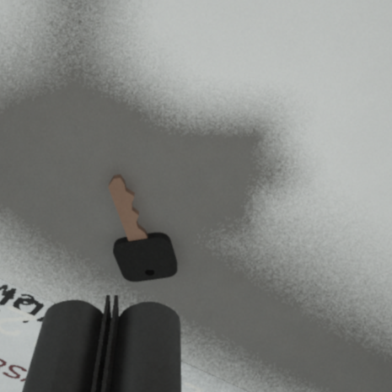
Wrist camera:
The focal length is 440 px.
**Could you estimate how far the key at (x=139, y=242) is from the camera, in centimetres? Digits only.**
17.1

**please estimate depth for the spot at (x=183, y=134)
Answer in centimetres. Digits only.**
14.6

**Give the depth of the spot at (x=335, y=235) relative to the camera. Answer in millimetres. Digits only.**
177

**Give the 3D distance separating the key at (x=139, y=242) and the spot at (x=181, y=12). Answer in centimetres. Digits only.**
8.6

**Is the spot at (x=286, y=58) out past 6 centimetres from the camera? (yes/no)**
Yes

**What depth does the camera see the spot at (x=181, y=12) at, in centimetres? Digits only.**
12.2

